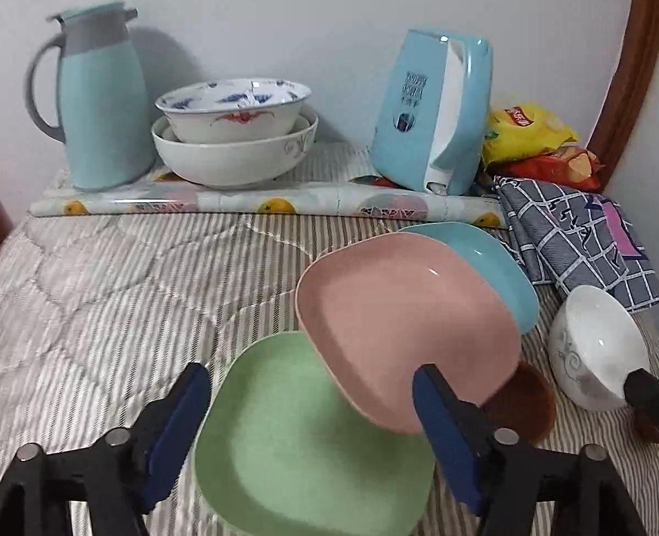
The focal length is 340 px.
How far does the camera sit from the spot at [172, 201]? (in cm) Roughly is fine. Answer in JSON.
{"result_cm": 33}
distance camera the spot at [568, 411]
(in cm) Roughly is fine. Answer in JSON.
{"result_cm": 23}
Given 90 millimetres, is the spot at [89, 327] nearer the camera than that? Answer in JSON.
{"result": false}
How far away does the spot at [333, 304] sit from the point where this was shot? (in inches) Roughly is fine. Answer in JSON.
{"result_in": 9}
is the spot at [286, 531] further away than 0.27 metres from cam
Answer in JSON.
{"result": false}
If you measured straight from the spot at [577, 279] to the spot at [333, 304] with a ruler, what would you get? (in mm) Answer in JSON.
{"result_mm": 256}
